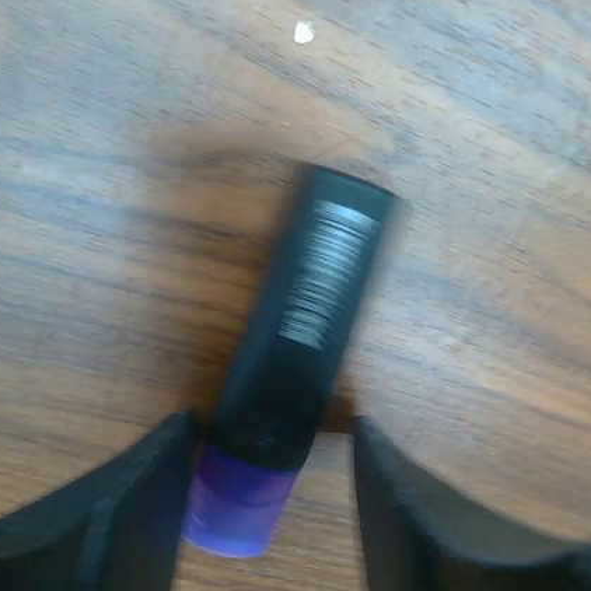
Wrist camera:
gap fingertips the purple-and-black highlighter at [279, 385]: 2 cm.
